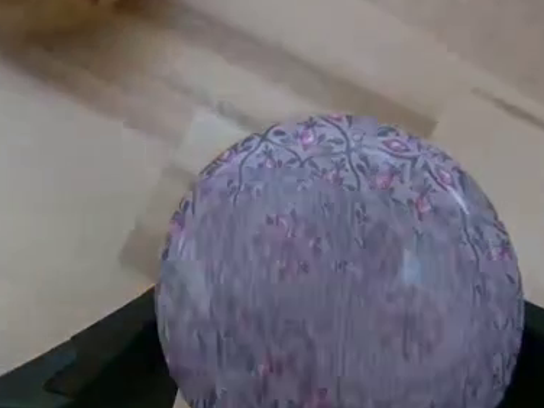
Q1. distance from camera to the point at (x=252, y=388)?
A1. 6.7cm

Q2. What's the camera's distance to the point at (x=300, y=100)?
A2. 12.0cm

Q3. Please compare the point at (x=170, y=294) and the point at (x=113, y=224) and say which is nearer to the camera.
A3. The point at (x=170, y=294)

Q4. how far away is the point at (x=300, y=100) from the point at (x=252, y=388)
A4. 7.6cm

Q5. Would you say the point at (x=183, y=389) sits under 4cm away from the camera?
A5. No

